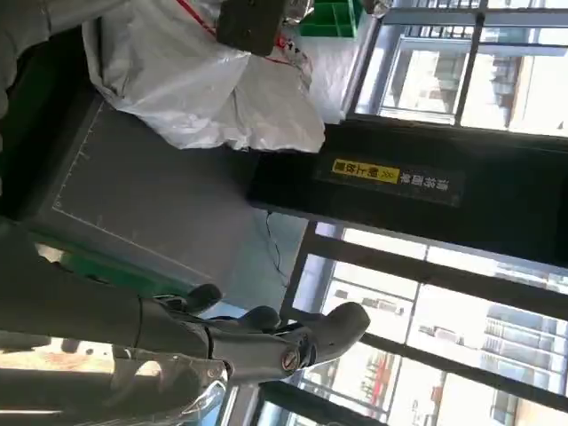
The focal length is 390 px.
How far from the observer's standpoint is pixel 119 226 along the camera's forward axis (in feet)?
1.148

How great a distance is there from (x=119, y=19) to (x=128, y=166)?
126mm

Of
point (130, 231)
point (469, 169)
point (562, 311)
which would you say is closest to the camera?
point (130, 231)

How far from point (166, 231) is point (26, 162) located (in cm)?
16.5

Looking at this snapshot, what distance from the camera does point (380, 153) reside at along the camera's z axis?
21.76 inches

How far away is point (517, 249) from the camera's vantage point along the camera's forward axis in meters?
0.471

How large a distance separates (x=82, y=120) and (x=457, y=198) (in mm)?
441

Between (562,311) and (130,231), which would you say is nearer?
(130,231)

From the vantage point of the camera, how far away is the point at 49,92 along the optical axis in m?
0.287

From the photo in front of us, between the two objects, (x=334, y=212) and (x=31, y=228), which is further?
(x=334, y=212)

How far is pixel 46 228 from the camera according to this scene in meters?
0.287

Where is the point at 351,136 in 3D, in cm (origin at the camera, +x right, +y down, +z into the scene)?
(9.8, -11.3, 57.3)

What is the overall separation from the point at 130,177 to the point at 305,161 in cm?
29.2

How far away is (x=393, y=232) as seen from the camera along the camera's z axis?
0.525 meters

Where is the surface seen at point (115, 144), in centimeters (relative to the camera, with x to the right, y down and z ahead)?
(-14.6, -6.0, 32.6)

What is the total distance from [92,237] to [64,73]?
13.6 centimetres

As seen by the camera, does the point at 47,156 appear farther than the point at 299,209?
No

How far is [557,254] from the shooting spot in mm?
459

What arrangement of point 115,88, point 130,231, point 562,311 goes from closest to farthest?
point 115,88
point 130,231
point 562,311

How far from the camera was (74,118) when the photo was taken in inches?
11.47

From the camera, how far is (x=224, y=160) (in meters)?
0.507

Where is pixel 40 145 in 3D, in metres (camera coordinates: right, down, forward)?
(-0.188, -0.053, 0.286)

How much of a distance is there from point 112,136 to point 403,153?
384 millimetres
